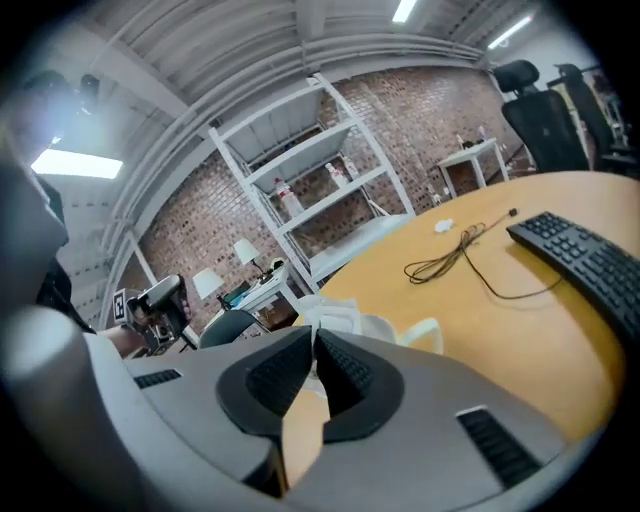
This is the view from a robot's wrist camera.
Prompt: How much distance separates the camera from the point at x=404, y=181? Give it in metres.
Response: 1.55

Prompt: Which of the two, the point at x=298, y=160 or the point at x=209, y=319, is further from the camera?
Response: point at x=209, y=319

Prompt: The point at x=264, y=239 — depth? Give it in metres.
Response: 1.68

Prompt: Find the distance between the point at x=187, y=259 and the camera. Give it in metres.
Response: 1.72

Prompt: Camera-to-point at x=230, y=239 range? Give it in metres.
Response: 1.68

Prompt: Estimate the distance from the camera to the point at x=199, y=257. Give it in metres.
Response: 1.72

